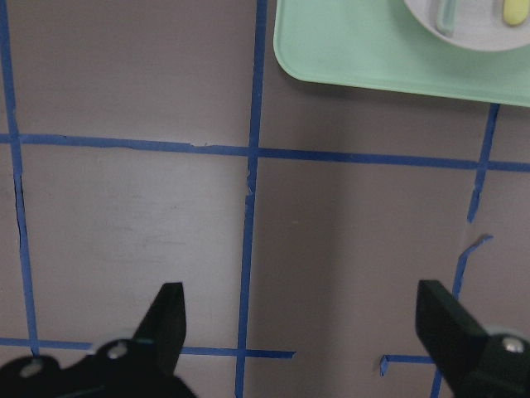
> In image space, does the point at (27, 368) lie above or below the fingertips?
In the 2D image, the point at (27, 368) is below the fingertips.
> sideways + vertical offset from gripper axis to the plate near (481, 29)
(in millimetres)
Shift 182 millimetres to the right and 151 millimetres up.
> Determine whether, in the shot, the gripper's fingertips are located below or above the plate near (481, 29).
In the shot, the gripper's fingertips are below the plate near (481, 29).
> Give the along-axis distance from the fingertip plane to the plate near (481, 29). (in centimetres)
About 24.7 centimetres along the axis.
